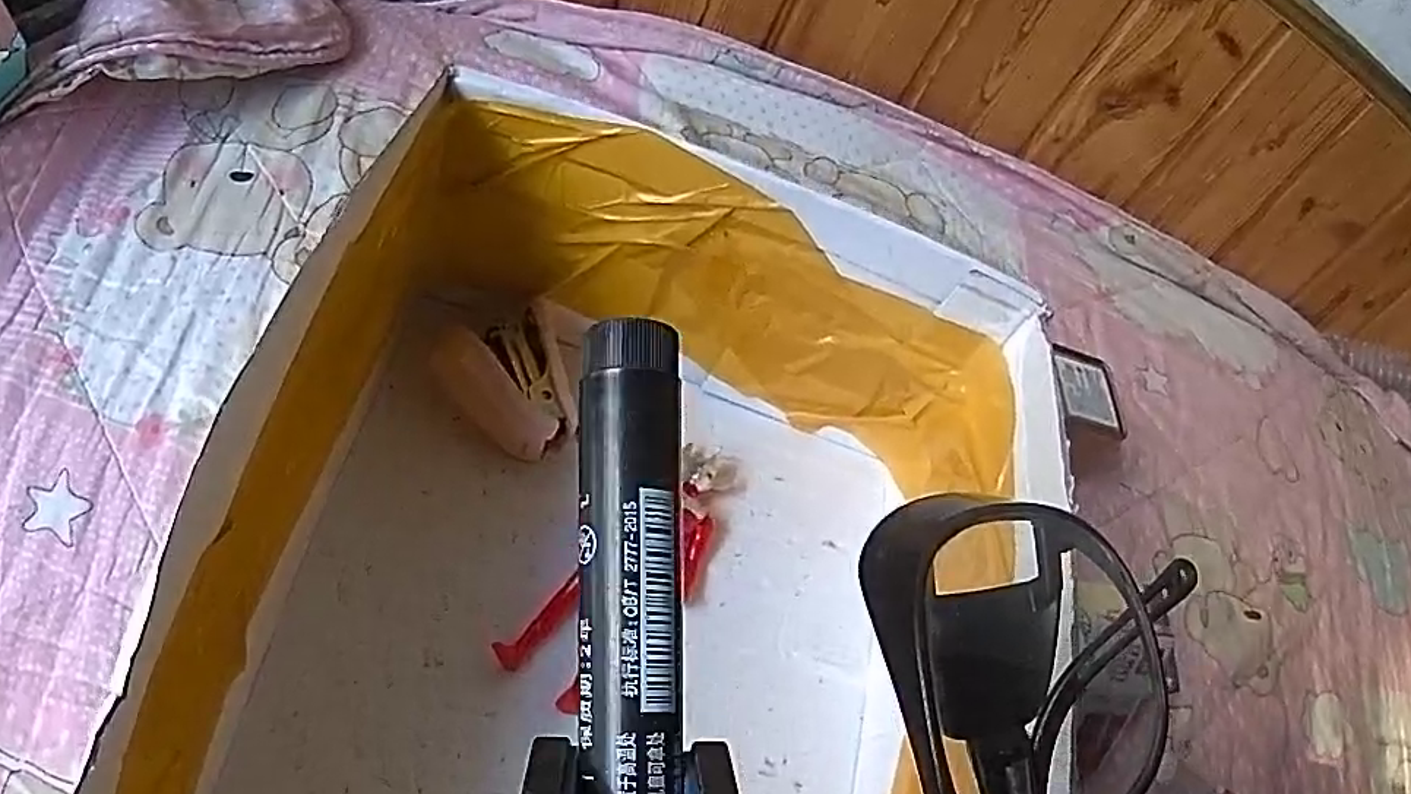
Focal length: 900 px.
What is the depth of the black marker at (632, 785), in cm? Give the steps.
True span ≈ 1.3 cm
Edge pixels: (582, 785), (682, 785)
Span in the image = 682 − 582 = 100 px
Depth = focal length × true span / span in the image = 900 × 1.3 / 100 = 11.7 cm
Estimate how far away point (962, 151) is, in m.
0.502
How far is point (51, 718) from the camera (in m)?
0.256
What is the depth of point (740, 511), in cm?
35.9
